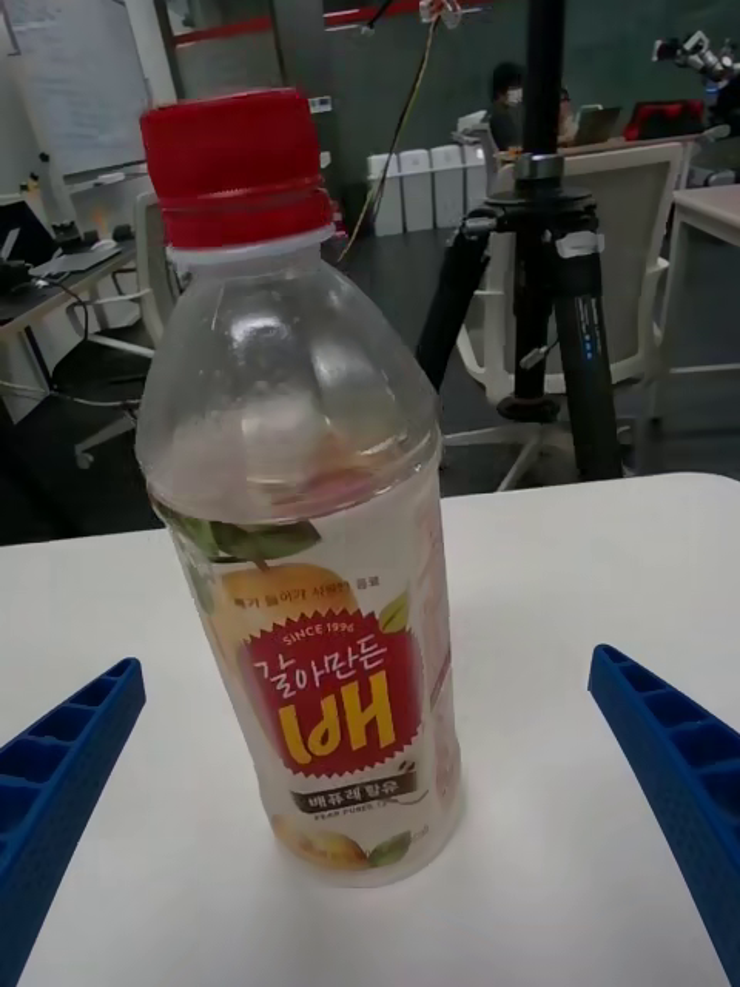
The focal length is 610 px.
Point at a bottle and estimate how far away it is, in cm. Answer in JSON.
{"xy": [293, 464], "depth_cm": 11.1}
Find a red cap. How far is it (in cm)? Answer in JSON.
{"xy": [255, 165], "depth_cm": 9.9}
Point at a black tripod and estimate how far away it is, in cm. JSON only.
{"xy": [558, 244], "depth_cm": 50.9}
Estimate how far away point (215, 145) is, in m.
0.10
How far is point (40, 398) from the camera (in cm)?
294.3
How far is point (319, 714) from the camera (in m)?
0.14
